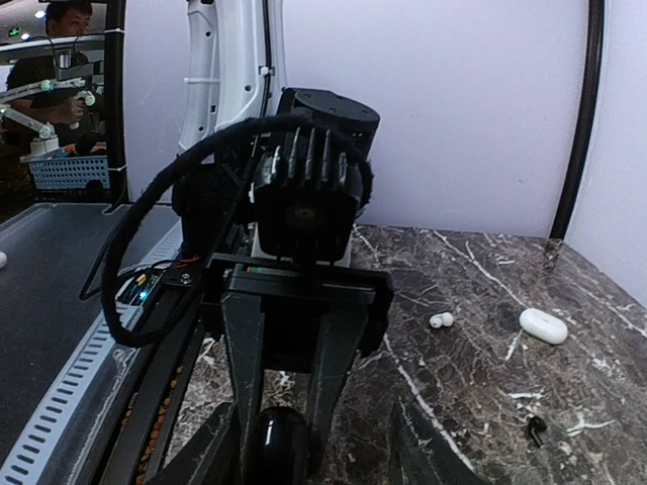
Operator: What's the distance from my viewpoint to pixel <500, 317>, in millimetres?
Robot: 394 mm
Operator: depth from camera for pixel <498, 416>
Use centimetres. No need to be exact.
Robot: 25 cm
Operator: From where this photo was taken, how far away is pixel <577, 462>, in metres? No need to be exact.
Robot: 0.19 m
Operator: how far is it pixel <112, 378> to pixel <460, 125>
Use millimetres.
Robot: 698 mm
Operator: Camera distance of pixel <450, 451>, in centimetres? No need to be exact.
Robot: 6 cm
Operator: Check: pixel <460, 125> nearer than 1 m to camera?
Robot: yes
